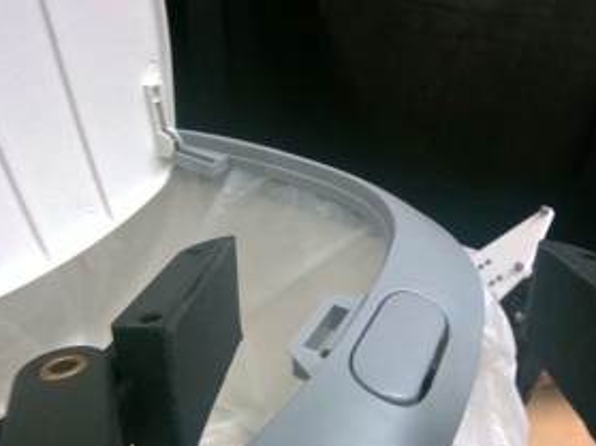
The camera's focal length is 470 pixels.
(1) How much is the width of the oval grey button?
Solution: I'd estimate 2.1 cm.
(2) Please determine how far apart the white ribbed lid seen at (7, 137) and the white liner bag seen at (285, 246) are.
Solution: Around 12.3 cm, point to point.
(3) Given the white liner bag and the oval grey button, return the one farther from the camera.
Solution: The white liner bag is the more distant one.
(4) i need the depth for the white ribbed lid
Solution: Estimated at 16.0 cm.
